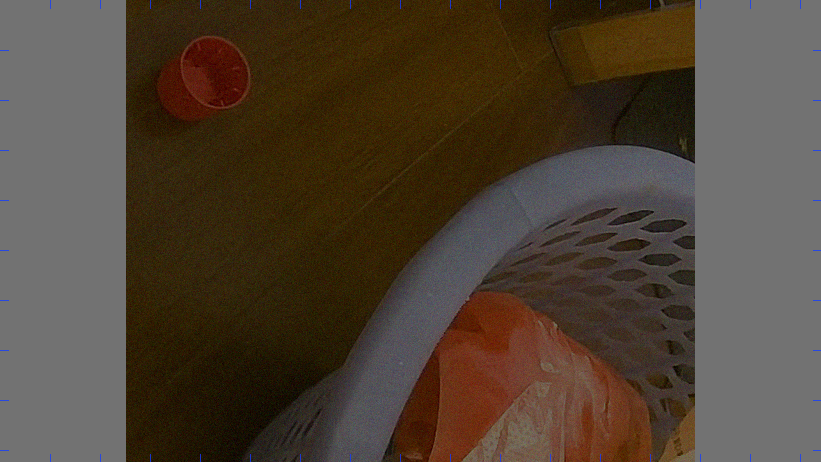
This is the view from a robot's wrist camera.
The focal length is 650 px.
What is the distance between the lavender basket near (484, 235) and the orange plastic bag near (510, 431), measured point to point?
4.5 centimeters.

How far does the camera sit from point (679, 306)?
21.6 centimeters.

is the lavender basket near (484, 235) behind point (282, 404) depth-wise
No.

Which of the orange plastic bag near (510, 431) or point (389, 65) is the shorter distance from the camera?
The orange plastic bag near (510, 431).

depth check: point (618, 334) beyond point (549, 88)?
No.

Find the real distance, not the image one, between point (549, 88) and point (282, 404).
35.2 centimeters.

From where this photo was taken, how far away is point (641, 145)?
68.2 centimeters.

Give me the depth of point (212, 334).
29.6 centimeters.

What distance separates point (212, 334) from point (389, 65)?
19.7 centimeters.

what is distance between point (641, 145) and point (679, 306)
50.3 centimeters.

